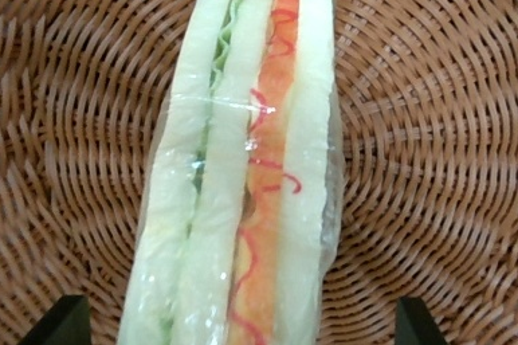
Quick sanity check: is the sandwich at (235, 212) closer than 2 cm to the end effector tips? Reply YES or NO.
NO
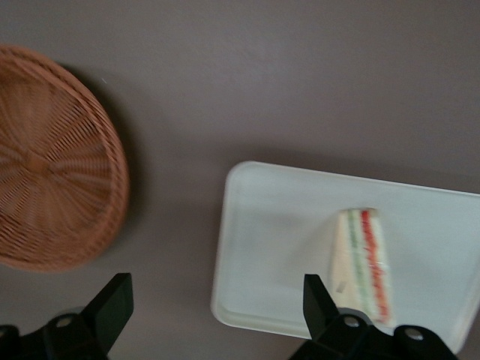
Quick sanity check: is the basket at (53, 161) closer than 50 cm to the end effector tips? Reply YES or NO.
YES
